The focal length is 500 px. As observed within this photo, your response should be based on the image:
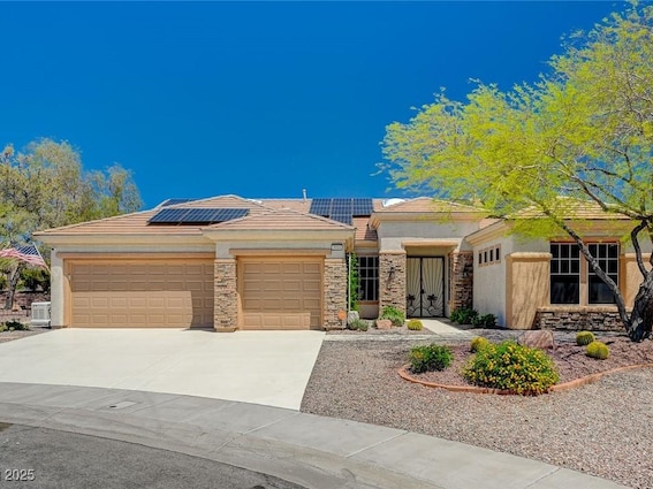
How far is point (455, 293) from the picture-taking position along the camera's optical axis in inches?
784

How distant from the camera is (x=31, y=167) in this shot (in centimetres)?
2958

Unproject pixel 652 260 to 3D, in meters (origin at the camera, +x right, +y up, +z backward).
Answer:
(7.46, -0.37, -11.35)

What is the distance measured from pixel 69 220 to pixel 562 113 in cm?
2795

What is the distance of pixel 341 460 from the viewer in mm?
5470

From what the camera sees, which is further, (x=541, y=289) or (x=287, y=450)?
(x=541, y=289)

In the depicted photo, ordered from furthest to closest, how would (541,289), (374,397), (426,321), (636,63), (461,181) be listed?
(426,321) > (541,289) > (461,181) > (636,63) > (374,397)

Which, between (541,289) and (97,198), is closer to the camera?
(541,289)

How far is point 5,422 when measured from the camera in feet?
23.2

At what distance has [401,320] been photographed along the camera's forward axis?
18.0m

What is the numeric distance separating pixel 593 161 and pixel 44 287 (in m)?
32.2

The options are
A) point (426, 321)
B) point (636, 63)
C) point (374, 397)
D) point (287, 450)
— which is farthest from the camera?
point (426, 321)

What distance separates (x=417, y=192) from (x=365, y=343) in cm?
422

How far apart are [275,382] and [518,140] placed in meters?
6.70

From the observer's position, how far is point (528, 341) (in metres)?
10.4

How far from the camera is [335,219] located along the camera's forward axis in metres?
22.5

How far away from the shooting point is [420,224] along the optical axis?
776 inches

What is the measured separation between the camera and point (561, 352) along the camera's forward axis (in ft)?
33.4

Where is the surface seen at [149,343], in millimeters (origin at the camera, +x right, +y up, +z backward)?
(-4877, -2727, -14006)

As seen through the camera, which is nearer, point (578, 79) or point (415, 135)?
point (578, 79)

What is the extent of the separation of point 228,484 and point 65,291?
14744mm

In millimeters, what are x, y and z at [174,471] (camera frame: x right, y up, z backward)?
(-1595, -2384, -5337)

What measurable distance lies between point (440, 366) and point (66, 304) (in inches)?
540
